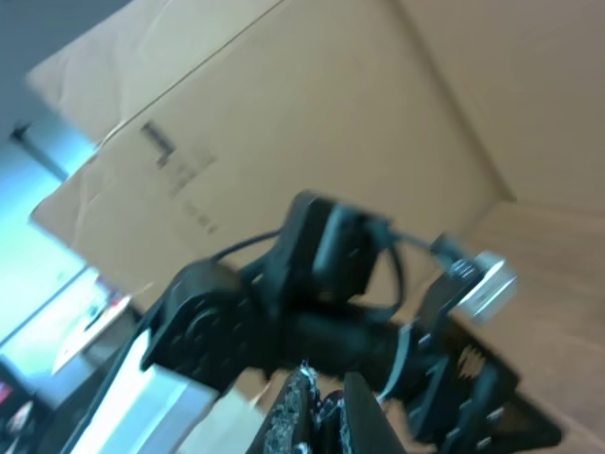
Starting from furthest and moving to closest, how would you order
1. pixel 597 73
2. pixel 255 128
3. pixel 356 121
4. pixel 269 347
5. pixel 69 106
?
1. pixel 356 121
2. pixel 255 128
3. pixel 69 106
4. pixel 597 73
5. pixel 269 347

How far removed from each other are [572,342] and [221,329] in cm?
62.6

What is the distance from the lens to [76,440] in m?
0.299

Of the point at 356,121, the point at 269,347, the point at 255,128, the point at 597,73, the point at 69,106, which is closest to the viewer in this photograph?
the point at 269,347

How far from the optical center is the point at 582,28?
57.6 centimetres

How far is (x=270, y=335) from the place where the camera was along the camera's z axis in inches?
11.65

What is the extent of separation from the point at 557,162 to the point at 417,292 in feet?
1.356

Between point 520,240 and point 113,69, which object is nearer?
point 113,69

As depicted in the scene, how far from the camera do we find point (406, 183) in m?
1.033

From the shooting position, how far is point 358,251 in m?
0.299

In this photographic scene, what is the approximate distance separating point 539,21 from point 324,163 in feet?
1.567

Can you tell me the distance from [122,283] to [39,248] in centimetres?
282.2

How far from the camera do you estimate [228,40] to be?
2.787 ft

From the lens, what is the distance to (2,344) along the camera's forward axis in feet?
10.587

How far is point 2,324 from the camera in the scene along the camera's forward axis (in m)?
3.216

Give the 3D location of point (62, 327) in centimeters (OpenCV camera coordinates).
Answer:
(-173.7, 72.9, 335.7)

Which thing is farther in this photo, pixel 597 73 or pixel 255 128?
pixel 255 128

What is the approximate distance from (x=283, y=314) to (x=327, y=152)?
69.0 centimetres

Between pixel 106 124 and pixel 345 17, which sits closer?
pixel 106 124

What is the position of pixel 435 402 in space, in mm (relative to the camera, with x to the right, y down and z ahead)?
(87, 115, 284)

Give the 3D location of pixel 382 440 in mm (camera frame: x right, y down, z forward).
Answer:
(11, 31, 63)

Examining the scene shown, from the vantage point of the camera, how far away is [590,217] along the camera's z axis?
0.829 m

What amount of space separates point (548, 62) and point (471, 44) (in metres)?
0.149
